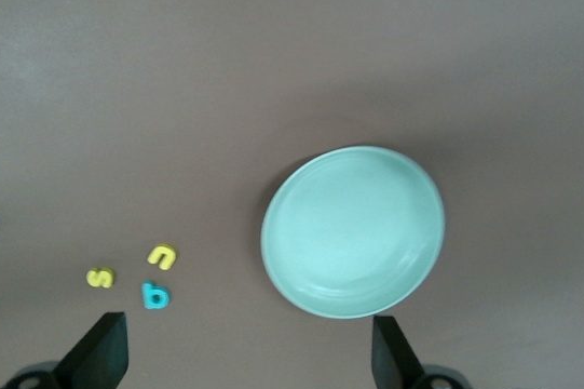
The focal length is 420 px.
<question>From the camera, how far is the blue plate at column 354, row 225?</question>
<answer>~18.4 inches</answer>
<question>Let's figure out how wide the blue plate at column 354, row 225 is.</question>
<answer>~7.9 inches</answer>
